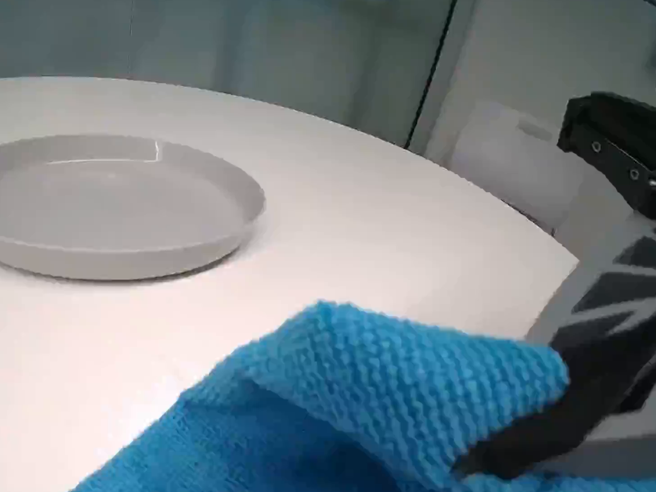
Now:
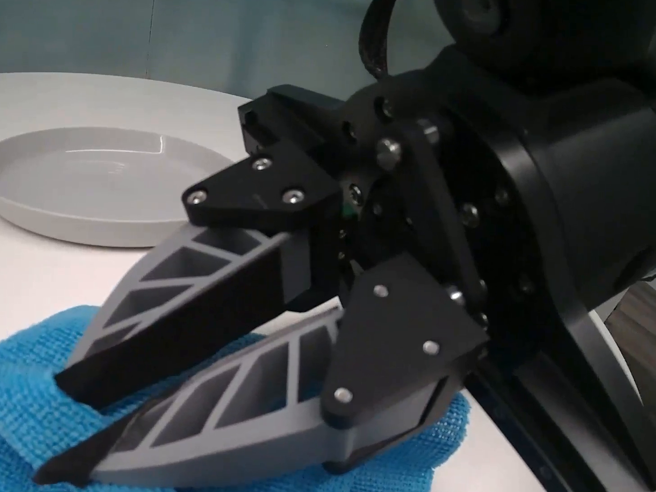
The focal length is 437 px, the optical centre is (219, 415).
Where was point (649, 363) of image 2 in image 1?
hidden
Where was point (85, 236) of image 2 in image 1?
[78, 267]
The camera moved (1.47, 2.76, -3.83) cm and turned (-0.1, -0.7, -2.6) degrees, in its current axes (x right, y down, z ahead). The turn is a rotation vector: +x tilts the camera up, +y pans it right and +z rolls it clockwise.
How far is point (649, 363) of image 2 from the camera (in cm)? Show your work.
Match in image 1: hidden, so can't triangulate
Depth by eye ≈ 200.7 cm
